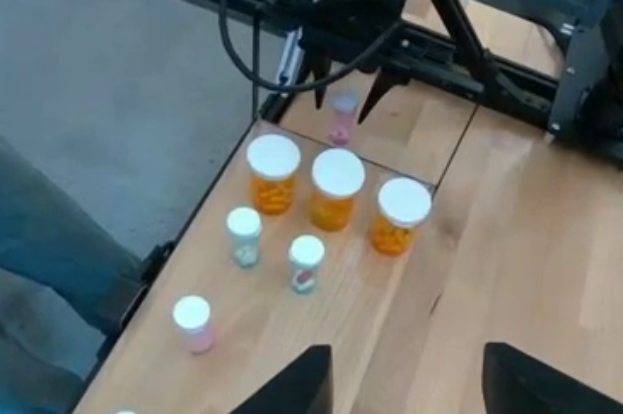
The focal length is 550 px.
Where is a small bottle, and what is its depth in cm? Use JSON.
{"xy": [309, 251], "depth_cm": 44.3}
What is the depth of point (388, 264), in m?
0.520
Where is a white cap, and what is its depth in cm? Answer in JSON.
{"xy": [270, 150], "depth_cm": 47.7}
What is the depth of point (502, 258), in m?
0.595
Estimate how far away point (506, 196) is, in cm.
63.4
